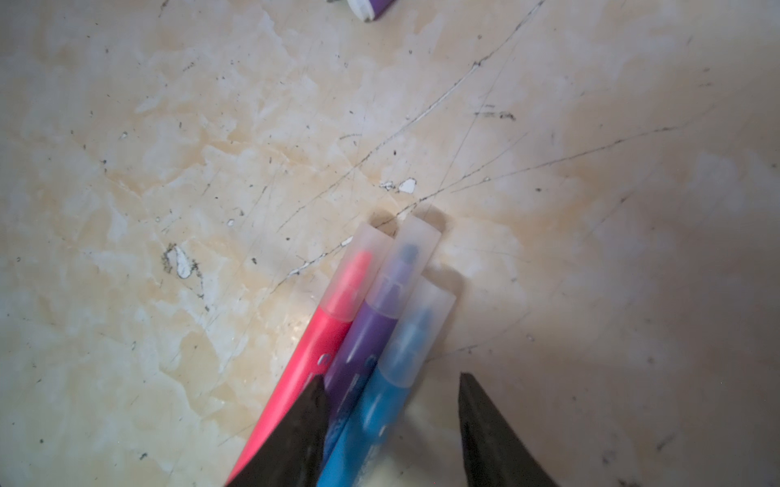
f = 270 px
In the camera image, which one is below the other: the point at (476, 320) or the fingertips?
The fingertips.
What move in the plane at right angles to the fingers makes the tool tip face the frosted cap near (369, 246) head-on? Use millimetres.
Left 10 millimeters / up 36 millimeters.
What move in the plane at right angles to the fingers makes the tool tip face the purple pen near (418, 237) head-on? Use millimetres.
Right 10 millimeters / up 40 millimeters.
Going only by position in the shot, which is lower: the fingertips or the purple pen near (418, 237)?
The fingertips.
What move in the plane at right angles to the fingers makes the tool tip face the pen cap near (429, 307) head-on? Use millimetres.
Right 13 millimeters / up 21 millimeters.
